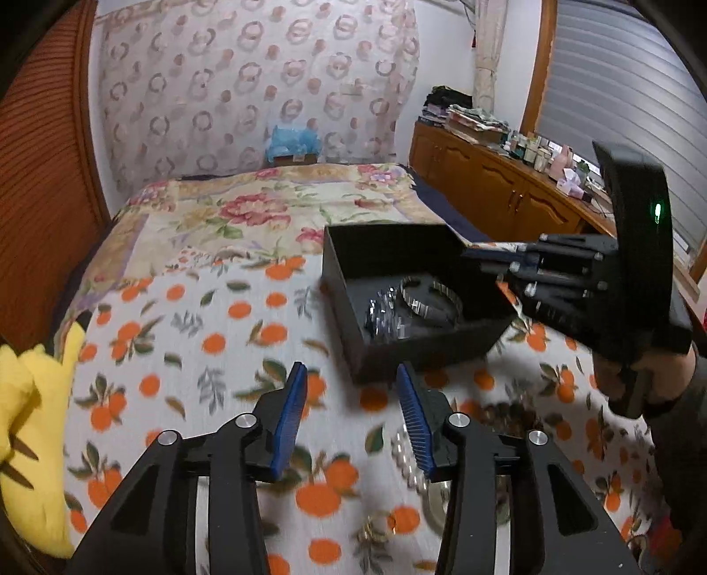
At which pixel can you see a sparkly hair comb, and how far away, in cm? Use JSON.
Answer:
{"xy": [385, 316], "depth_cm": 22.4}

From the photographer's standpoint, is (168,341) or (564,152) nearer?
(168,341)

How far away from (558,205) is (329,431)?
4.648 feet

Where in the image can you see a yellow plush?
[31,420]

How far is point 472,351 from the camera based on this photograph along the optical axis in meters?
0.204

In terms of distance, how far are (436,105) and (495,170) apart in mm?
831

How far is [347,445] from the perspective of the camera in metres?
0.162

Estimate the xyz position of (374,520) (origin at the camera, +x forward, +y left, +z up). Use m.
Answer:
(0.126, -0.013, -0.134)

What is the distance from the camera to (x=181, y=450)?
6.0 cm

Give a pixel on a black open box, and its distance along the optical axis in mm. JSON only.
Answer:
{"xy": [424, 350], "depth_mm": 174}

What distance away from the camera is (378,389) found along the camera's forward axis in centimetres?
19.4

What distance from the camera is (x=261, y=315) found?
0.748 ft

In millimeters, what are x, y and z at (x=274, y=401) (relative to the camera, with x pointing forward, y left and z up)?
(90, 28, -36)

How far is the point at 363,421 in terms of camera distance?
0.174 m

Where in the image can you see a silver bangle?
[431,297]

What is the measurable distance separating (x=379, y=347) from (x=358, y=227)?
0.125 meters

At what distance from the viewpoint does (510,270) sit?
0.497ft

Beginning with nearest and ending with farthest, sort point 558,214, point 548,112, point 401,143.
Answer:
point 558,214 → point 548,112 → point 401,143

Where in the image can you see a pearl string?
(409,460)

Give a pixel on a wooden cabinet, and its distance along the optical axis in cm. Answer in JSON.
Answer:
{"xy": [499, 195], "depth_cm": 132.1}

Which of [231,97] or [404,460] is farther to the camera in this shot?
[231,97]

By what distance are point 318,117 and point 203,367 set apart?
199.0cm

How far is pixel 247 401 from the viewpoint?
0.567 ft
